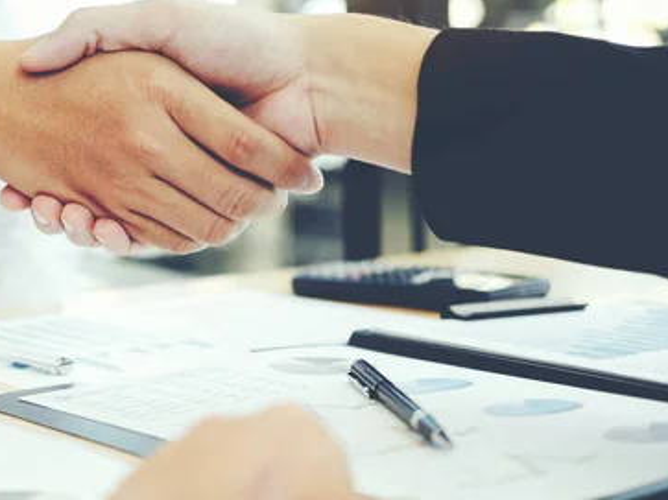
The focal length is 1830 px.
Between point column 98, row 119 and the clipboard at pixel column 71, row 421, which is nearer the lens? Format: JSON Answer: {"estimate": "clipboard at pixel column 71, row 421"}
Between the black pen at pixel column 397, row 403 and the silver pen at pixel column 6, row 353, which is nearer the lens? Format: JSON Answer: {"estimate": "black pen"}
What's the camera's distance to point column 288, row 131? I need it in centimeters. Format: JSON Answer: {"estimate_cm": 128.6}
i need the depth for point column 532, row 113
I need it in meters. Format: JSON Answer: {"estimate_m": 1.041}
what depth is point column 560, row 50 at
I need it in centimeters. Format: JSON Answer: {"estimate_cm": 105.0}
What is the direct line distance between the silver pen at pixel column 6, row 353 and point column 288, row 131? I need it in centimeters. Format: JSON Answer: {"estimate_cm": 27.0}
